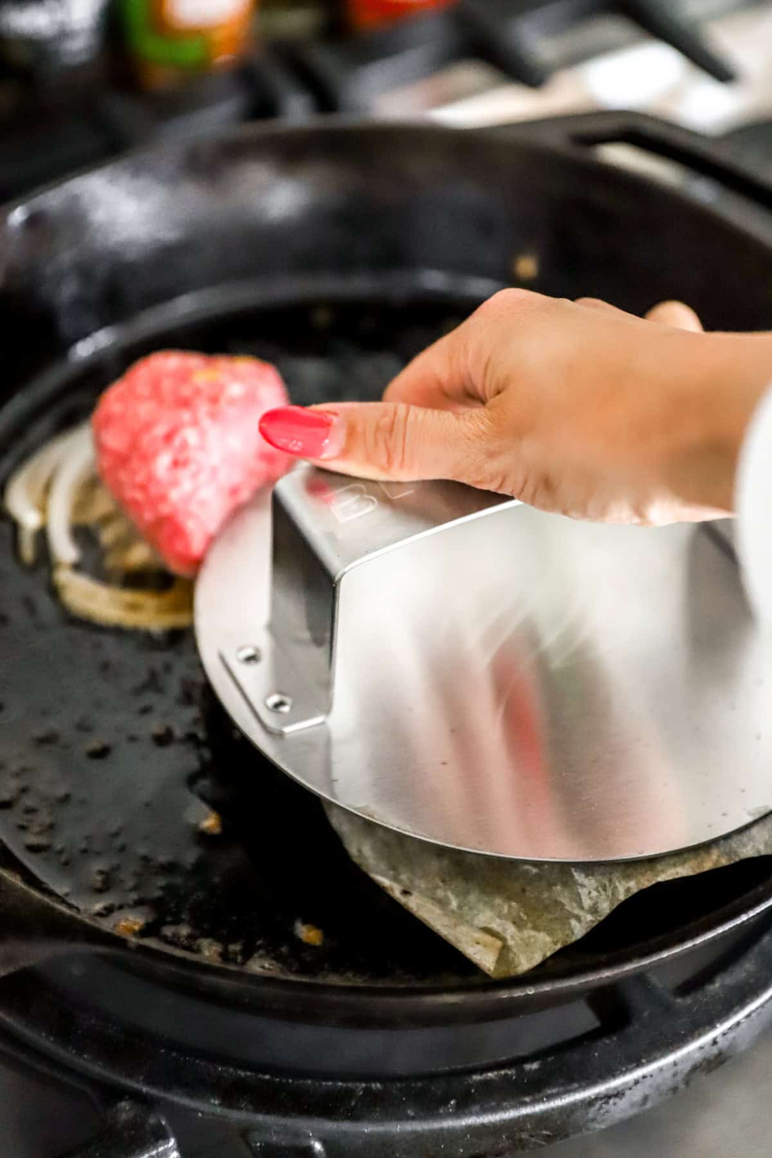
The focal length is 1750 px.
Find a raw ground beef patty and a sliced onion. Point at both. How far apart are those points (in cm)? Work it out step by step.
Raw ground beef patty: at (186, 446), depth ≈ 48.4 cm
Sliced onion: at (69, 496), depth ≈ 52.4 cm
Offset across the image ≈ 4.2 cm
Depth offset = 52.4 - 48.4 = 4.0 cm
Total distance = √(offset across the image² + depth offset²) = √(4.2² + 4.0²) = 5.8 cm
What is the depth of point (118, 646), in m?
0.489
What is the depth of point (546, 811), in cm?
42.3
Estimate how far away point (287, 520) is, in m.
0.427
